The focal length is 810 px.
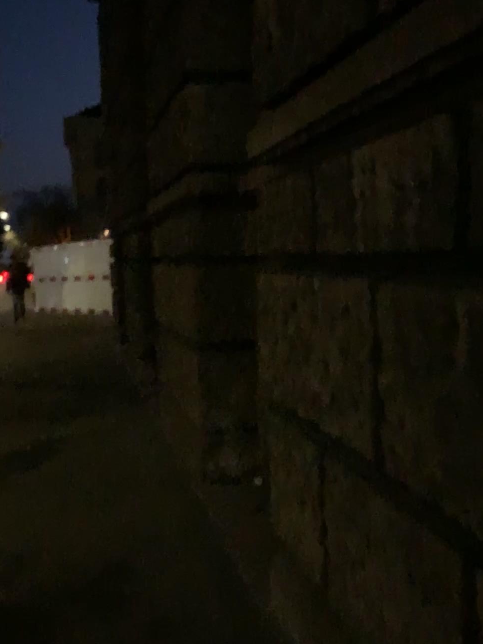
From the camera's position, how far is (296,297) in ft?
8.52

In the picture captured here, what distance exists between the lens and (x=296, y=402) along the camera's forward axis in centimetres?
261

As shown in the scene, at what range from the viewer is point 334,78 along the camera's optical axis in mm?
1881

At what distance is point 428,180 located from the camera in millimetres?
1584

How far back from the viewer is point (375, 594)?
1987 mm

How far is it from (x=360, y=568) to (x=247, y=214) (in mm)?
2585

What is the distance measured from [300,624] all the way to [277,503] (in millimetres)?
408

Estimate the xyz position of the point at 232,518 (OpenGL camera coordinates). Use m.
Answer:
(-0.04, -0.98, -4.01)

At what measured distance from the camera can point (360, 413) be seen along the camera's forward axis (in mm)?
2039

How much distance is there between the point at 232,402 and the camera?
4.80 metres

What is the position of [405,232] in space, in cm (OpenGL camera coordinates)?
(35, 19, -171)

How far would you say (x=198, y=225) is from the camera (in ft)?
15.2

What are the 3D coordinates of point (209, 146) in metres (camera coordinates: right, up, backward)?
(-0.18, 0.98, -4.52)

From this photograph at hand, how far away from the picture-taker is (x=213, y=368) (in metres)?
4.80
